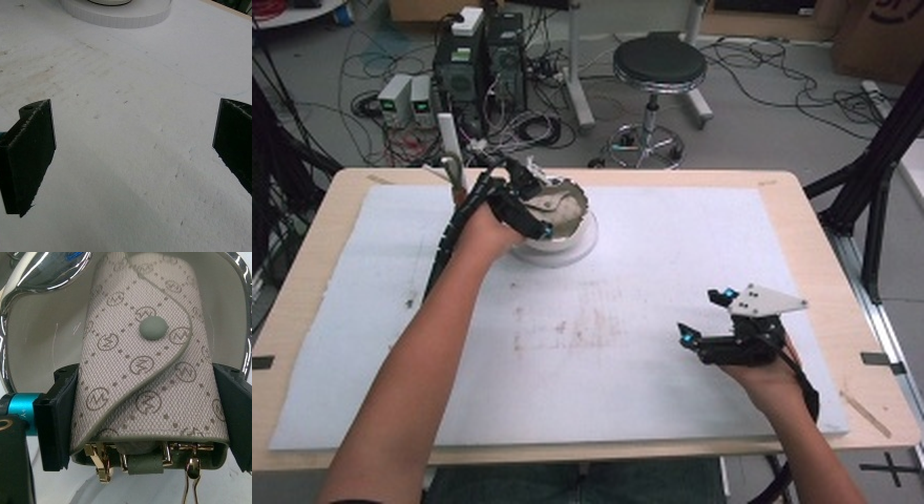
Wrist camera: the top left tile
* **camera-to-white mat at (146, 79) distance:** 23.3 centimeters
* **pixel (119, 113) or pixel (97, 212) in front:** Pixel (97, 212)
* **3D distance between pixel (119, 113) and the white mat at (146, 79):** 5.8 centimeters
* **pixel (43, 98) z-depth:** 19.8 centimeters
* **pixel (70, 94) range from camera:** 20.6 centimeters
